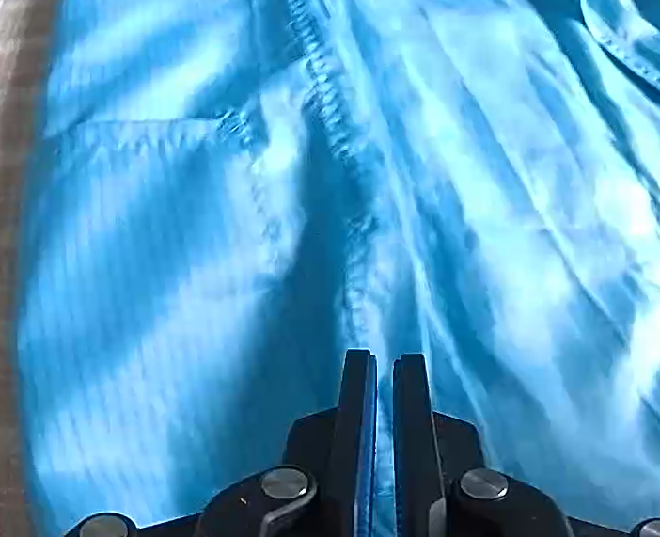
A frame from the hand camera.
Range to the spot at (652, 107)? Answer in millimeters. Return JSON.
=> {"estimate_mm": 346}
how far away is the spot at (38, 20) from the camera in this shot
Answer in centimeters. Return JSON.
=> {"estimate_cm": 28.7}
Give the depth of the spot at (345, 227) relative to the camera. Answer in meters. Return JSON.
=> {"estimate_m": 0.223}
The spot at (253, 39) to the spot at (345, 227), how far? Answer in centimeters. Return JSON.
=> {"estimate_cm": 12.5}
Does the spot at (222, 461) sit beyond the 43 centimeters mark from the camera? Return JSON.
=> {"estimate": false}
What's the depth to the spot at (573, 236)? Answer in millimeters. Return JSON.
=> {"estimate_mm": 261}
